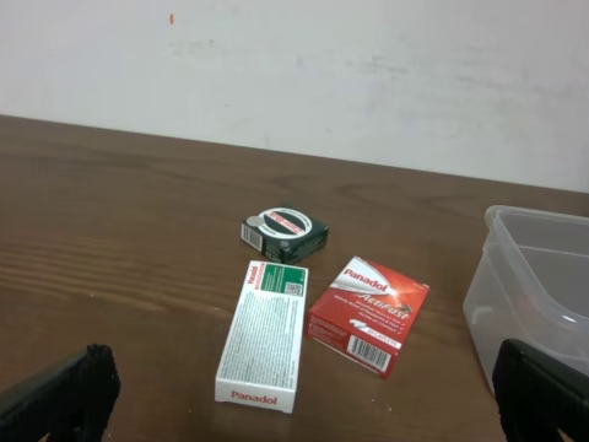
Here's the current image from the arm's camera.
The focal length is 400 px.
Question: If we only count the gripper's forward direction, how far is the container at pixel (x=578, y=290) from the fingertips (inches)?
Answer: 9 in

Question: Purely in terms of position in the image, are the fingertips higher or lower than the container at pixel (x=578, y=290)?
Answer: lower

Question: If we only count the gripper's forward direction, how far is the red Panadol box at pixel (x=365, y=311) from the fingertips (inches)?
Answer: 7 in

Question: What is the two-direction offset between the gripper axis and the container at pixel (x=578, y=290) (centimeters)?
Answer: right 25 cm / down 14 cm

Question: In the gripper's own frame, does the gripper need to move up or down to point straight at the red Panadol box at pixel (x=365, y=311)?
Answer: down

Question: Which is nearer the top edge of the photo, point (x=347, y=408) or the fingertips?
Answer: the fingertips

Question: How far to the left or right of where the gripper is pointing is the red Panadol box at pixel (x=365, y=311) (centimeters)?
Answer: right 5 cm

